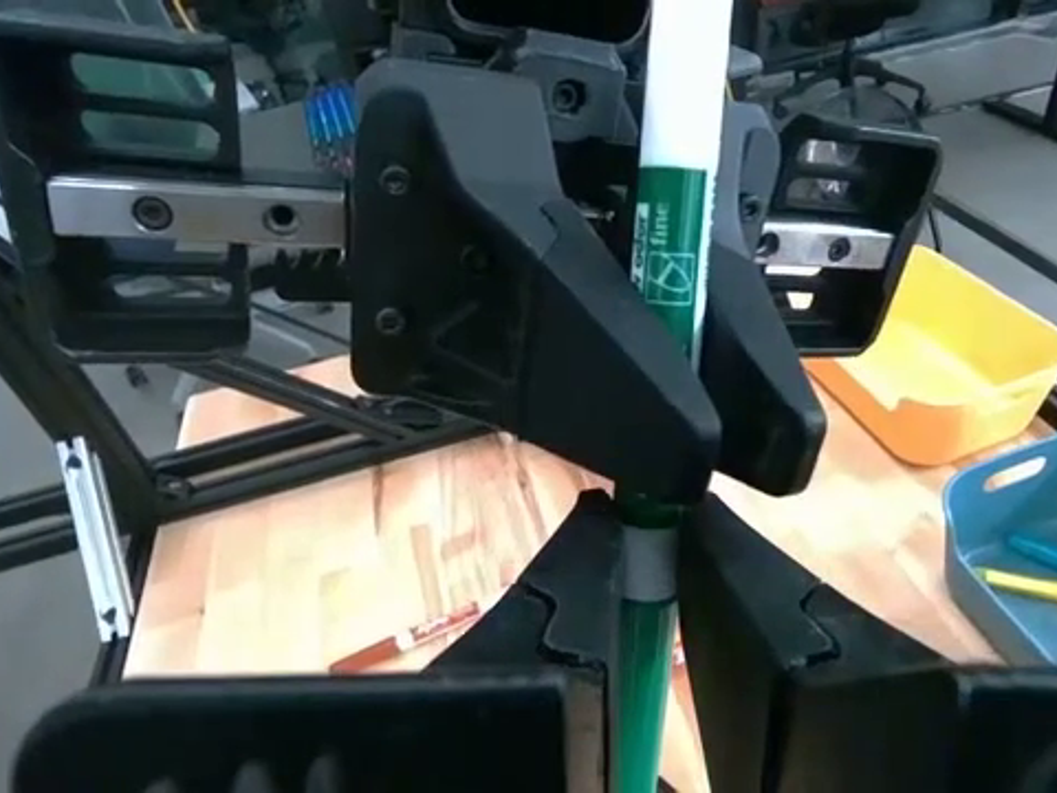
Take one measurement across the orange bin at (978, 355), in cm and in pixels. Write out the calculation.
True size ≈ 16.1 cm
Opposite edges: (876, 439), (1006, 298)
Size in pixels = √((1006 - 876)² + (439 - 298)²) = 192 px
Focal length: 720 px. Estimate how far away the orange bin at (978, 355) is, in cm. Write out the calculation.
Distance from the camera = focal length × true size / size in pixels = 720 × 16.1 / 192 = 60.4 cm
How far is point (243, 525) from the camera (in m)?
0.602
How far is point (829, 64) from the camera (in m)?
3.554
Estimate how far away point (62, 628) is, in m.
1.674
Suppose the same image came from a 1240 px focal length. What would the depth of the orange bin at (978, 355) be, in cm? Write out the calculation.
Distance from the camera = focal length × true size / size in pixels = 1240 × 16.1 / 192 = 104.0 cm
